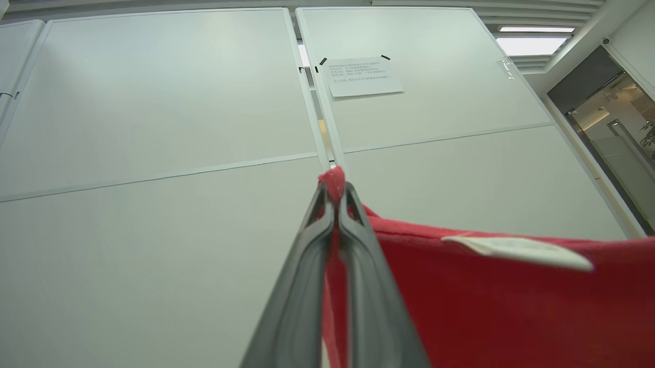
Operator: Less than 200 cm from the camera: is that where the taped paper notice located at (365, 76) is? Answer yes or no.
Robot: yes
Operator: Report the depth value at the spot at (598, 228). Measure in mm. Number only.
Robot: 821
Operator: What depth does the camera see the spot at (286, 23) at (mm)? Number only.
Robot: 940
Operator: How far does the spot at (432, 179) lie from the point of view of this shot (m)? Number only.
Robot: 0.852
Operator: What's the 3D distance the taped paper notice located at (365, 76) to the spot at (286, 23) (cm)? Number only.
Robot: 36.5
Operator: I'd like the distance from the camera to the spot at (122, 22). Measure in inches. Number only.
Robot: 33.2
